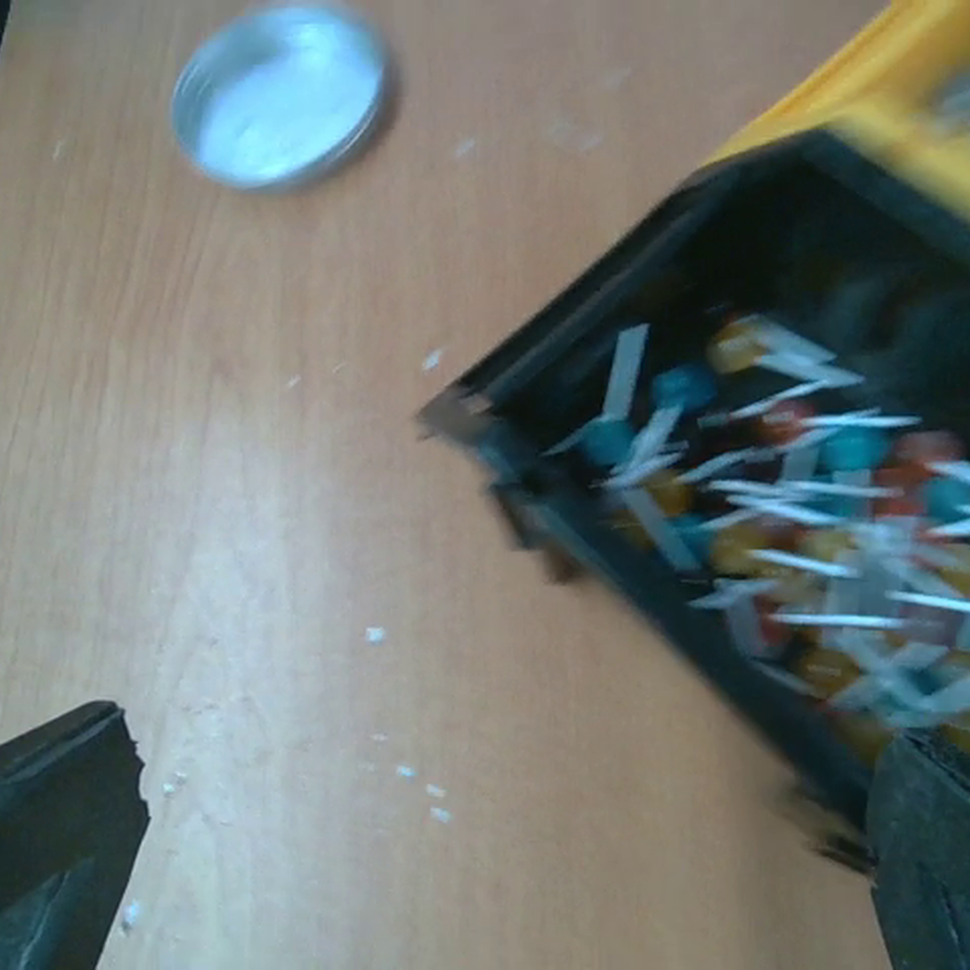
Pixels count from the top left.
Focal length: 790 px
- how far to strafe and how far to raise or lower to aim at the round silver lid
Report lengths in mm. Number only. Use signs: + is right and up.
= [-96, 75]
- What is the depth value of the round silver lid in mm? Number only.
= 319
